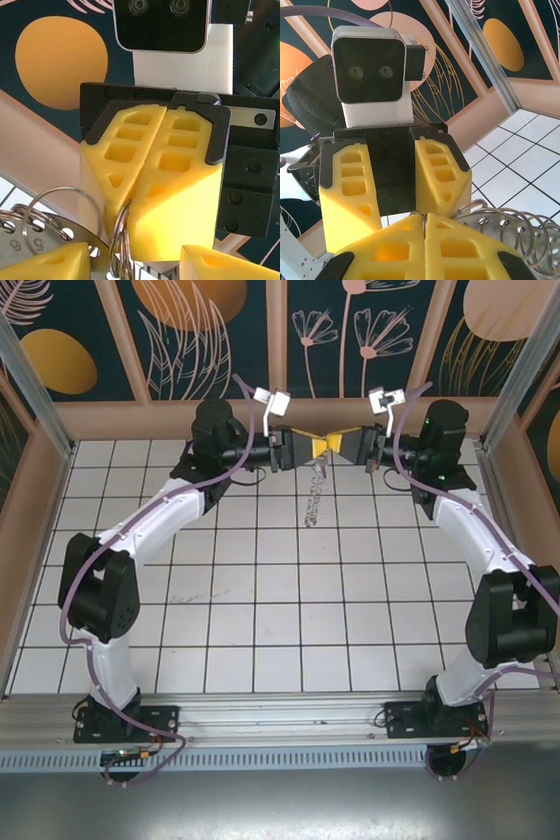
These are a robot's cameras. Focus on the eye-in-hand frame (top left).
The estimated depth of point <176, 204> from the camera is 10 centimeters.
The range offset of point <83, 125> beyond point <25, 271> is 10 centimeters.
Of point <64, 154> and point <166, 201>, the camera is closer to point <166, 201>.
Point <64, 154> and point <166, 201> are 61 centimeters apart.
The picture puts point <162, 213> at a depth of 10 centimeters.
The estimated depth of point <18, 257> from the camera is 10 centimeters.
